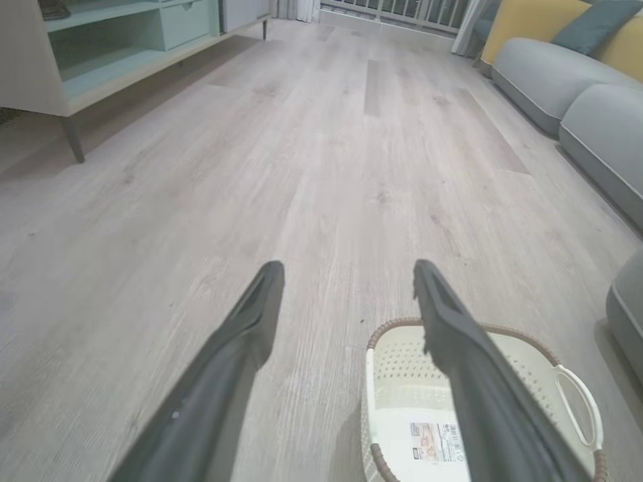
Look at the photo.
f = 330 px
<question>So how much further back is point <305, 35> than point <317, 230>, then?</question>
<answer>6.5 ft.</answer>
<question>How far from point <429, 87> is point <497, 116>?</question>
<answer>Roughly 1.8 ft in a straight line.</answer>
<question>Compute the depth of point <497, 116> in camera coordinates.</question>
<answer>The depth is 6.2 ft.</answer>
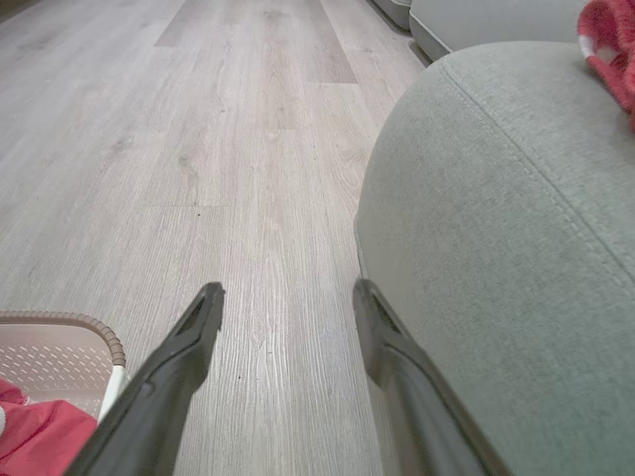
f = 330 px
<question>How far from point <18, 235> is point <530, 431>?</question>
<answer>Roughly 2.5 ft in a straight line.</answer>
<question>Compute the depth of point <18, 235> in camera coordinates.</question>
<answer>The depth is 1.8 ft.</answer>
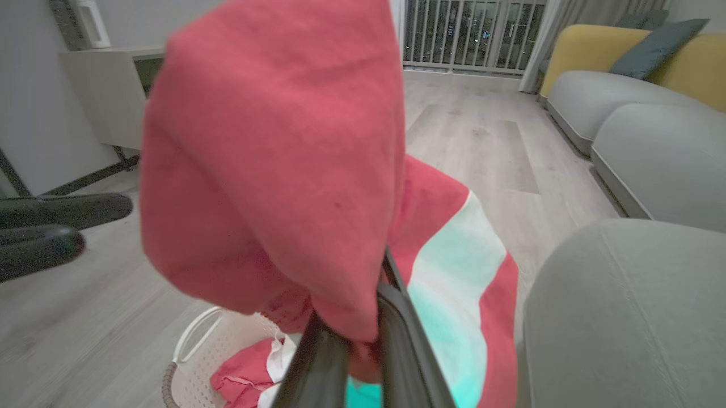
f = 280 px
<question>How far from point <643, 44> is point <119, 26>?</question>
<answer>Roughly 10.9 ft in a straight line.</answer>
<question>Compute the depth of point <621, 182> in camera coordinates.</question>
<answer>The depth is 3.5 ft.</answer>
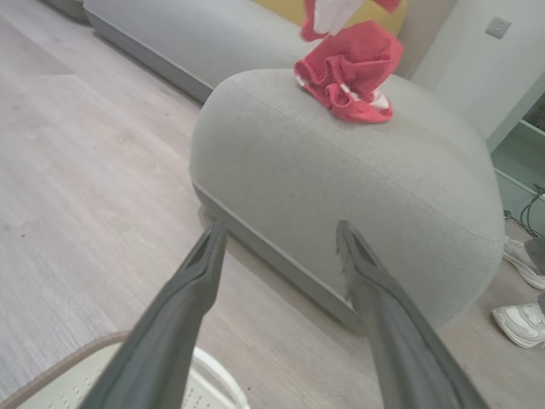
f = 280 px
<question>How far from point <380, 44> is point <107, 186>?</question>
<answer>Roughly 2.1 ft in a straight line.</answer>
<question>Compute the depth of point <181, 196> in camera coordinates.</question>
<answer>The depth is 2.4 ft.</answer>
